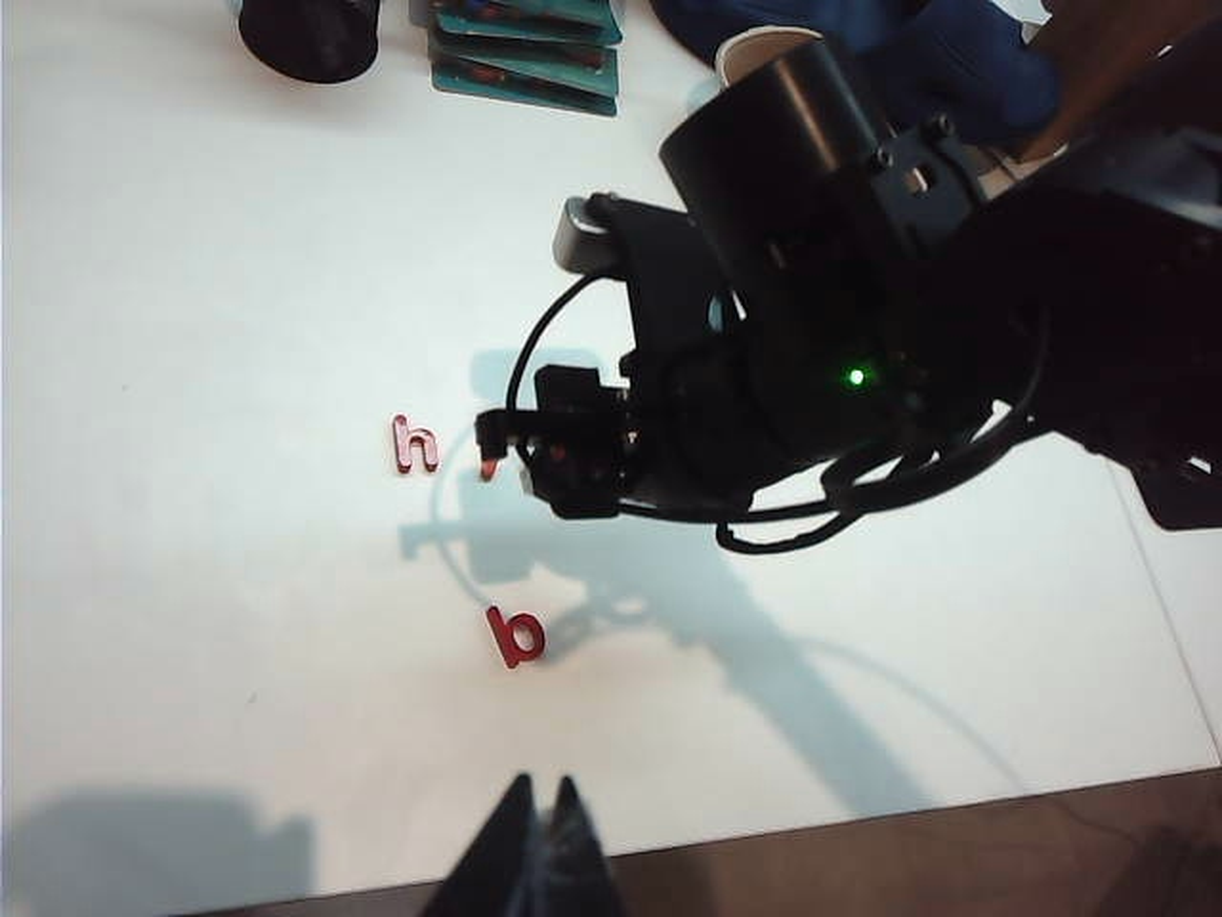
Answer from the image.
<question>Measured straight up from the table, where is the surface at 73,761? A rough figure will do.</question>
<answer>0 mm.</answer>
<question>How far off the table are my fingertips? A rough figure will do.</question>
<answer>327 mm.</answer>
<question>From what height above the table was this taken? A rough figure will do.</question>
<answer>426 mm.</answer>
